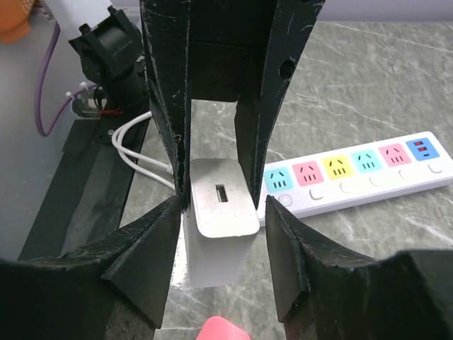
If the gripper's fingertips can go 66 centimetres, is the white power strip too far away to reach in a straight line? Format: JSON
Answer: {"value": false}
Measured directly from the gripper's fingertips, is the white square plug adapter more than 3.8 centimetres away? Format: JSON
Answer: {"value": false}
